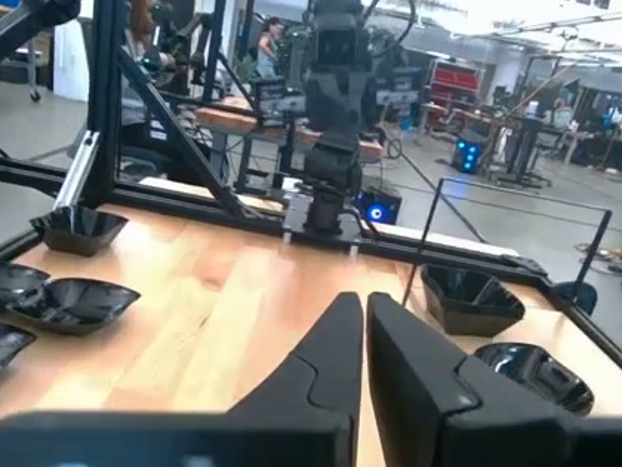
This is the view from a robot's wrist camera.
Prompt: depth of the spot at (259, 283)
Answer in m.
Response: 0.544 m

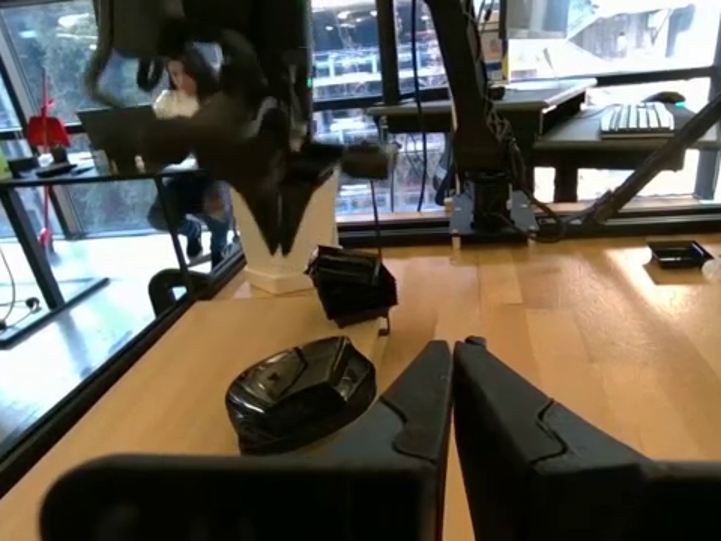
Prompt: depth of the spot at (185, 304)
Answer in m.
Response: 0.610 m

